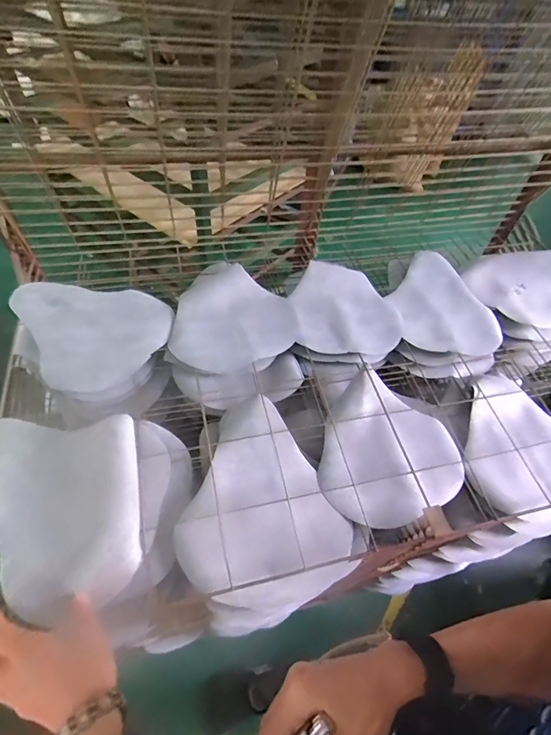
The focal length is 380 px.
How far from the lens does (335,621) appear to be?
1322 mm

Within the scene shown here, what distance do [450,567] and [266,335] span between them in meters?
0.610

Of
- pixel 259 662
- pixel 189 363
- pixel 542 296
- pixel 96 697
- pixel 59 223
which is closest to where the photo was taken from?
pixel 96 697

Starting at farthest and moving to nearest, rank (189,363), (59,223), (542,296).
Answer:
(542,296)
(59,223)
(189,363)

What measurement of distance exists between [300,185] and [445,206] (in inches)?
15.34

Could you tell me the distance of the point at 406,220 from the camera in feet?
3.069

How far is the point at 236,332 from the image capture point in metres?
0.710

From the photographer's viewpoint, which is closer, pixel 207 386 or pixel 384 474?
pixel 384 474

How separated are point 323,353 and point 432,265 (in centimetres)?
39.5

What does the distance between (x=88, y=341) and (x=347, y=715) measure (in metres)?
0.623

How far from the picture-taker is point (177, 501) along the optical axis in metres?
0.569

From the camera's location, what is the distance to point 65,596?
430mm

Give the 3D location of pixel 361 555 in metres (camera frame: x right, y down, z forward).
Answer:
(0.119, 0.262, 0.532)

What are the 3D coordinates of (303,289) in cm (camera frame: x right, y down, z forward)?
(5.9, -16.3, 79.9)

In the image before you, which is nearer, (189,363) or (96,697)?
(96,697)

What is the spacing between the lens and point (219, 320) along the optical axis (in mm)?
713

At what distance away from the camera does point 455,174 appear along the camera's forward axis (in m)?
0.863

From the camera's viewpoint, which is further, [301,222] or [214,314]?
[301,222]

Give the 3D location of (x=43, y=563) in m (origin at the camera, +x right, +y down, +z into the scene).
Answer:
(-0.274, 0.232, 0.450)

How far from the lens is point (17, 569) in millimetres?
446

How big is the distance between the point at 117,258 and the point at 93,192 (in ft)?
0.542

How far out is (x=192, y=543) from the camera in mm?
518

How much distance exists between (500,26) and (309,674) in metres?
0.916
